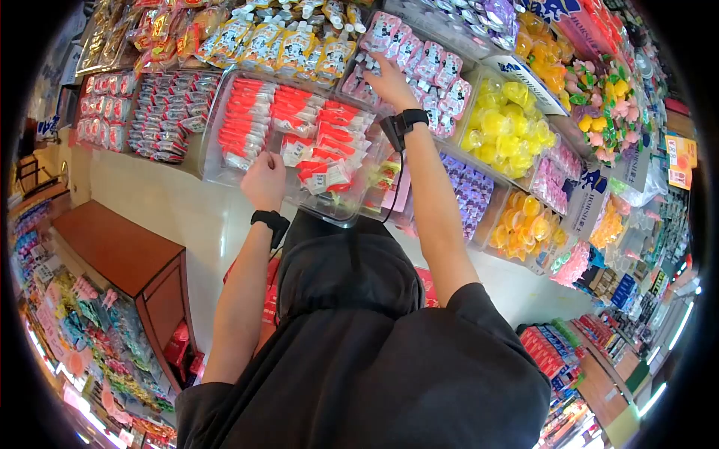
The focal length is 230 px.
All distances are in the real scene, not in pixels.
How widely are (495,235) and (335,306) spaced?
1.983 feet

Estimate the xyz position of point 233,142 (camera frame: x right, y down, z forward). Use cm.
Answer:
(-28.1, -17.6, 44.5)

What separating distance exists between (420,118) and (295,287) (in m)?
0.40

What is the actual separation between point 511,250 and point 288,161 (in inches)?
30.38

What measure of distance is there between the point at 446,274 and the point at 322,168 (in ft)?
1.12

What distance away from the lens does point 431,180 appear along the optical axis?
0.34 metres

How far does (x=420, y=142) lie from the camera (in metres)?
0.34

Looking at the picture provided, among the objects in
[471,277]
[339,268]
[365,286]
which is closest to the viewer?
[471,277]

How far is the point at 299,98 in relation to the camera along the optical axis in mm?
425

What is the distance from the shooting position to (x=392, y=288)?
41.9 centimetres

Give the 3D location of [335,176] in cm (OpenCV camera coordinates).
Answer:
(-5.0, -9.7, 51.1)

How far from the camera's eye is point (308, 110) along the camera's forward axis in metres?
0.44

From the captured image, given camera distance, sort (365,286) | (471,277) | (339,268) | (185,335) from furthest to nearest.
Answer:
(185,335)
(339,268)
(365,286)
(471,277)

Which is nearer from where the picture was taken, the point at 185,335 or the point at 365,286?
the point at 365,286

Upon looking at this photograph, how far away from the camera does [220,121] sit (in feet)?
1.39

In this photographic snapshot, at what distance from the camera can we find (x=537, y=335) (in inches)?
76.00

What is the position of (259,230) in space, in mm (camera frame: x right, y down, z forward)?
(-171, 18, 379)

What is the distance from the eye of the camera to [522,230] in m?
0.61

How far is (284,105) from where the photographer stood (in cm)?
43.5

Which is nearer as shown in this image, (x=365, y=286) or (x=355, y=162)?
(x=365, y=286)

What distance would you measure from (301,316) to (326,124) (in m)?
0.39

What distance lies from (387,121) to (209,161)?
0.41 meters
